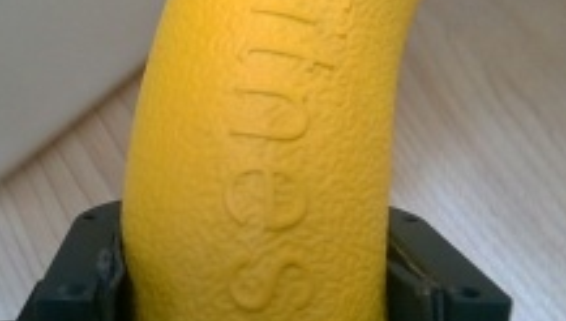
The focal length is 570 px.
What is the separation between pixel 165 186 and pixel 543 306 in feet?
0.430

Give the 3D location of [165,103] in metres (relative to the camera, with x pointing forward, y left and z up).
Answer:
(0.081, 0.017, 0.008)

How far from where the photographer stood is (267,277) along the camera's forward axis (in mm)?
74

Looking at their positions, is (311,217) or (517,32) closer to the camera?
(311,217)

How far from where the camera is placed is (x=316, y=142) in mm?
78

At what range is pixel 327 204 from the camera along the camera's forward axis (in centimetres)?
7.8

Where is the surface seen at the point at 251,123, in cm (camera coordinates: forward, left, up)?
(7.6, 0.4, 0.5)

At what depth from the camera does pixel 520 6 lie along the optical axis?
0.202 metres

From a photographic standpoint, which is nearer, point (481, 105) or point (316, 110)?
point (316, 110)

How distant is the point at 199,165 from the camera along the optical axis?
77 mm

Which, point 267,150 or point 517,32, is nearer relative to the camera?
point 267,150

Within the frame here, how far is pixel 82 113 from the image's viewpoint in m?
0.201

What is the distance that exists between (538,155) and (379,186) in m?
0.118

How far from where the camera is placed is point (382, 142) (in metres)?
0.084

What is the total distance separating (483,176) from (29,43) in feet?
0.467

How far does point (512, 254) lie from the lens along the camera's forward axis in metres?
0.173

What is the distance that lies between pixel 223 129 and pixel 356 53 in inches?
0.83

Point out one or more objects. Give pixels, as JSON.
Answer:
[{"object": "yellow ring", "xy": [256, 280]}]
